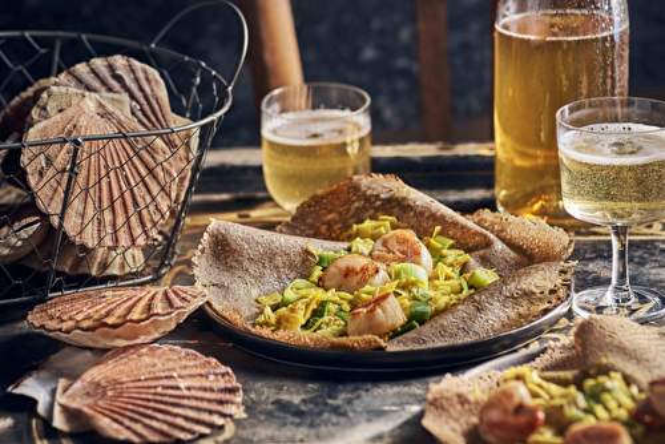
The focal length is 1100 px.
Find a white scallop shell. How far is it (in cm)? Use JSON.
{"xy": [116, 315], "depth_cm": 68.2}
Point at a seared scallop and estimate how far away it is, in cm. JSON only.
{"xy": [353, 274], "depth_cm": 74.7}
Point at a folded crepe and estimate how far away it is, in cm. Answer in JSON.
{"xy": [377, 196], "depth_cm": 84.4}
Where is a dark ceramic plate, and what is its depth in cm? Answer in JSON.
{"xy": [382, 355], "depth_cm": 67.5}
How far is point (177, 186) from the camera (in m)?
0.816
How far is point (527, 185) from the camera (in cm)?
87.0
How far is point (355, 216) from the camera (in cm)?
84.7
